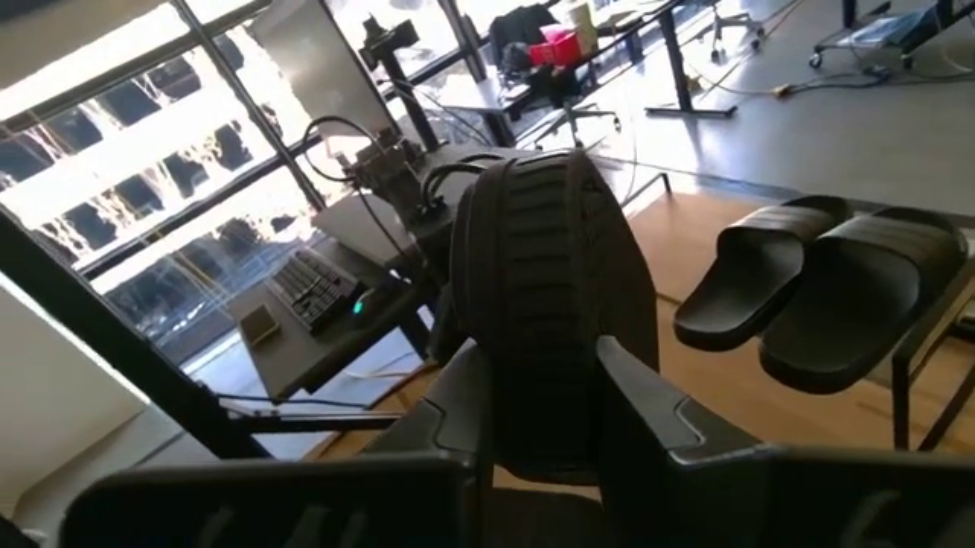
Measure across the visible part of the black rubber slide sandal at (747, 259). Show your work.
Physical span ≈ 10.2 cm
Edge pixels: (717, 237), (791, 292)
Span in the image = √((791 − 717)² + (292 − 237)²) = 92 px
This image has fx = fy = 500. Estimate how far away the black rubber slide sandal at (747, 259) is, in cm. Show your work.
Depth = focal length × physical span ÷ span in the image = 500 × 10.2 ÷ 92 = 55.4 cm
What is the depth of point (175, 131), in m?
3.006
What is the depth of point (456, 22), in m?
3.584
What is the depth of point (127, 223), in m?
3.009
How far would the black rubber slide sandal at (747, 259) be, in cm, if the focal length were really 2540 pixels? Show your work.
Depth = focal length × physical span ÷ span in the image = 2540 × 10.2 ÷ 92 = 281.6 cm
